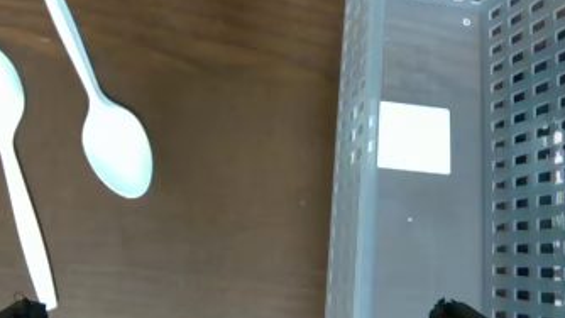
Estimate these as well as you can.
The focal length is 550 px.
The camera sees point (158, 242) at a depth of 33 cm.
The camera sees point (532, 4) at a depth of 36 cm.
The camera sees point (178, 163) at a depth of 34 cm.
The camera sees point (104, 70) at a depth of 34 cm.
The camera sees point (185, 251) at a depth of 33 cm.
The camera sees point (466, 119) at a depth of 39 cm.
